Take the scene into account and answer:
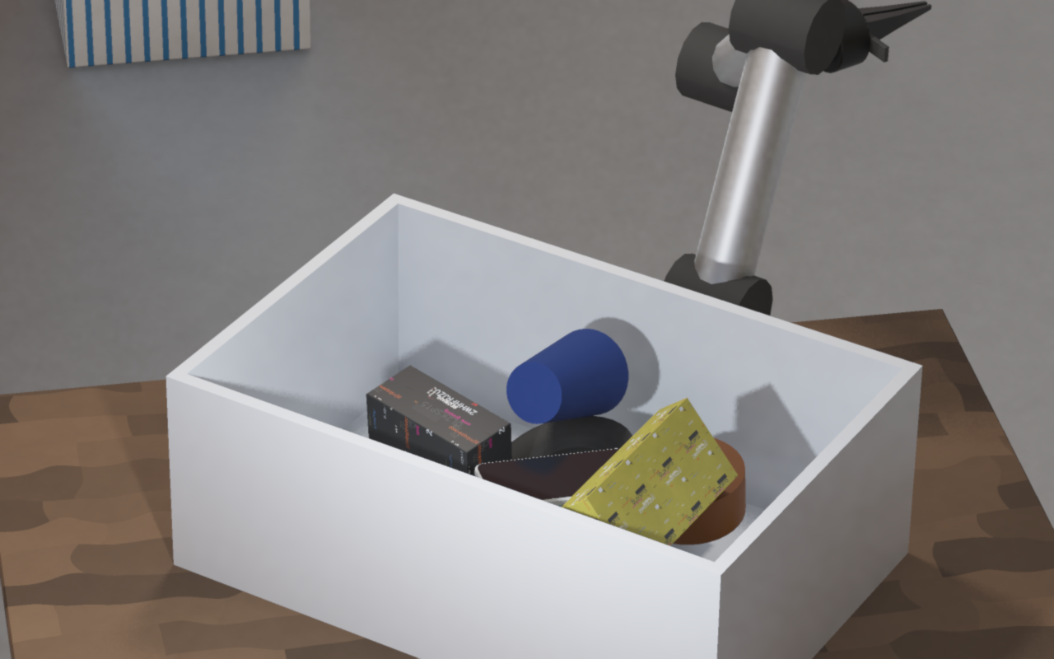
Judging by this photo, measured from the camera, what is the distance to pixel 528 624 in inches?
150.23

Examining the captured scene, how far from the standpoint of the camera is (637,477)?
3813mm

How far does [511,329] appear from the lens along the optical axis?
164.91 inches

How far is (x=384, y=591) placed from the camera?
12.783ft

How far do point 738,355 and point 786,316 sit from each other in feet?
5.30

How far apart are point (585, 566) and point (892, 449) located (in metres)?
0.37

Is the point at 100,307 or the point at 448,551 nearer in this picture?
the point at 448,551

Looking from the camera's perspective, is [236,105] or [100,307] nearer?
[100,307]

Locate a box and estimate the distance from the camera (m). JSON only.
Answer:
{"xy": [658, 477], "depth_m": 3.832}

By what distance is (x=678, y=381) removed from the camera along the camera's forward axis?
410.3cm

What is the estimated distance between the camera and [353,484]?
385.1 cm

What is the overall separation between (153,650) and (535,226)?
201.3 cm

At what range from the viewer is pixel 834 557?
3.89 meters

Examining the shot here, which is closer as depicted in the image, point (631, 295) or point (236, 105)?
point (631, 295)

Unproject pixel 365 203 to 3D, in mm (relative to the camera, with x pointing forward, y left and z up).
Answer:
(5893, 231, 179)

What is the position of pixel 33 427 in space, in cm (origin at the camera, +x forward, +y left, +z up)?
(423.2, 50.6, -10.1)

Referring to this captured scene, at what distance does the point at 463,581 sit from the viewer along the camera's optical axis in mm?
3835

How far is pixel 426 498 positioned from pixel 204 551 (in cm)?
29.8
